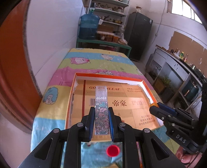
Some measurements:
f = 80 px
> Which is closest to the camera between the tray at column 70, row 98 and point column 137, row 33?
the tray at column 70, row 98
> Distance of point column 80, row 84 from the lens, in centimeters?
about 28.4 cm
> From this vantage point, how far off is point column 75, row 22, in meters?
about 0.557 m
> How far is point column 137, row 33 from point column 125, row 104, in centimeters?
about 221.9 cm
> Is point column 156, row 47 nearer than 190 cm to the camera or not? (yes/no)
yes
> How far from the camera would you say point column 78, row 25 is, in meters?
about 0.749 m
